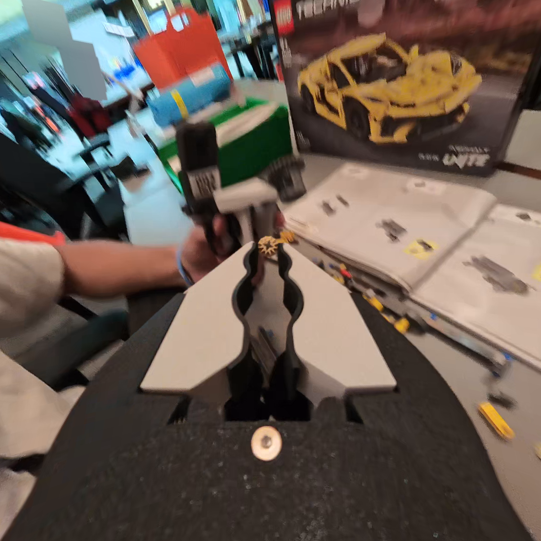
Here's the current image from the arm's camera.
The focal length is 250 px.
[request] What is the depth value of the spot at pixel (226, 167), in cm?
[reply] About 54.2 centimetres
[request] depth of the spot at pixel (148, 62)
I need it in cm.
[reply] About 127.2 centimetres
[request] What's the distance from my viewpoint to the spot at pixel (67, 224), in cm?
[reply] About 115.8 centimetres
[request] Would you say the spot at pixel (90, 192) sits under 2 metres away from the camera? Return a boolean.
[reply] False
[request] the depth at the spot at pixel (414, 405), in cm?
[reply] About 5.9 centimetres
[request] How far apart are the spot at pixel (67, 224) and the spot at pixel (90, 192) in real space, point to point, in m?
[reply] About 2.368 metres
